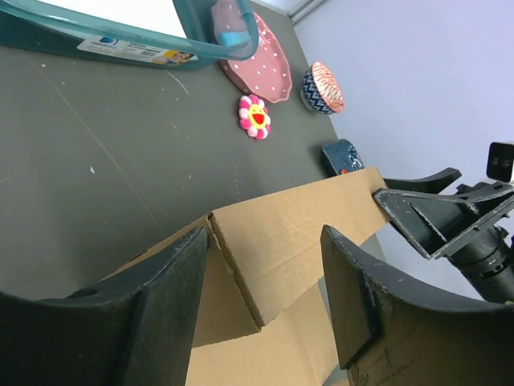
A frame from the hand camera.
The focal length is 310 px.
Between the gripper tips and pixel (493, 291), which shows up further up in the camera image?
The gripper tips
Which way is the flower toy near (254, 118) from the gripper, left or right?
Left
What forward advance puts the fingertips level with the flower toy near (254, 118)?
0.324 m
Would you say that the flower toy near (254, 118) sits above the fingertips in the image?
Yes
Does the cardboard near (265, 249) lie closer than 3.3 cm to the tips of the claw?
Yes
